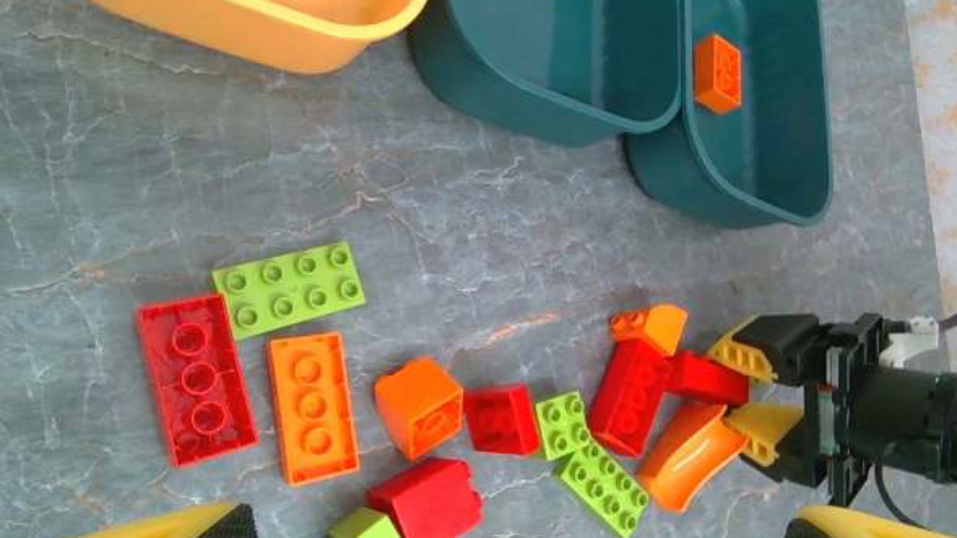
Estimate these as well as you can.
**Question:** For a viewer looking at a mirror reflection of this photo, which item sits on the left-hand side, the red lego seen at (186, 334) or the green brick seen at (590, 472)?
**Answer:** the green brick

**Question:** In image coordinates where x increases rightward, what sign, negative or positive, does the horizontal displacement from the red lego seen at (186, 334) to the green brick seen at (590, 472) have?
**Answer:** positive

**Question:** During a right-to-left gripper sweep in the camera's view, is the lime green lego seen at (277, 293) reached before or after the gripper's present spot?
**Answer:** after

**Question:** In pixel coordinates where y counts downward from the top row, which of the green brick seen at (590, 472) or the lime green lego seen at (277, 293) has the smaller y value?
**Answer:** the lime green lego

